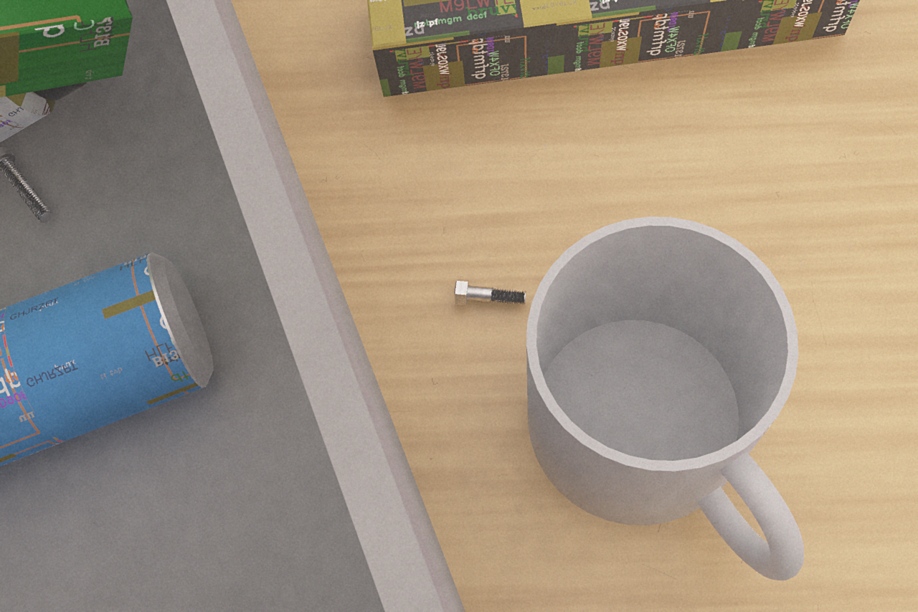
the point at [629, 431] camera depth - 16.4 in
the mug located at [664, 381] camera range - 16.7 in
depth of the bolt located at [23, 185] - 18.2 in
